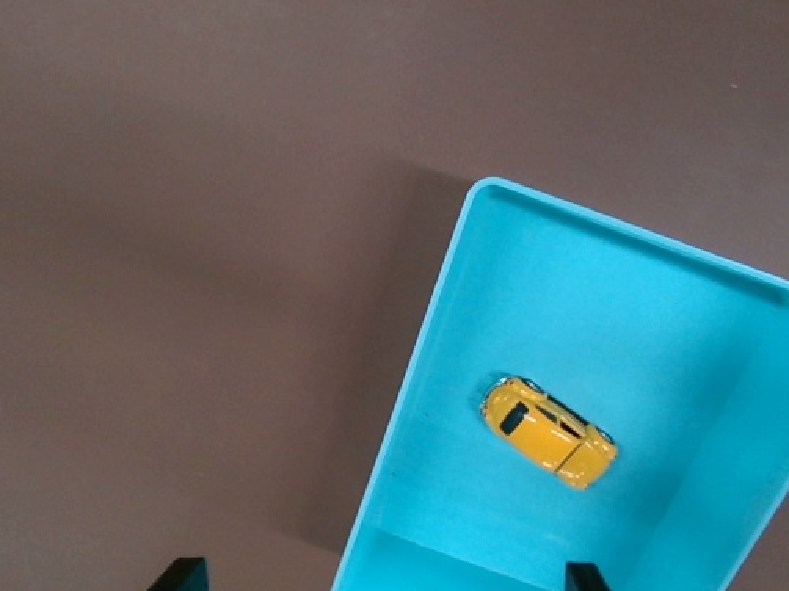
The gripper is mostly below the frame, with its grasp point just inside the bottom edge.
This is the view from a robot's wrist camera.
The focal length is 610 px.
What about the car at x=534, y=422, within 20 centimetres of the jaw tips?
(a) Yes
(b) No
b
